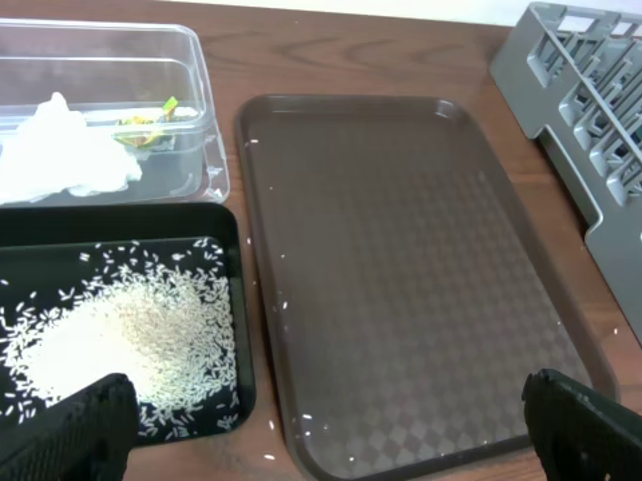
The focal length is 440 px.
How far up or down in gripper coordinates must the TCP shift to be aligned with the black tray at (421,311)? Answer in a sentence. Move 0.159m down.
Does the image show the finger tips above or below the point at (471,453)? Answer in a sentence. The finger tips appear above the point at (471,453) in the image.
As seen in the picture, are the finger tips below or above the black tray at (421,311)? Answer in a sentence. The finger tips appear below the black tray at (421,311) in the picture.
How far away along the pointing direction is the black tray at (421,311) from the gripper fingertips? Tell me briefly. Roughly 0.256m ahead of the tips.
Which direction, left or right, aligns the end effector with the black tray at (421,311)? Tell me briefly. My answer: right.
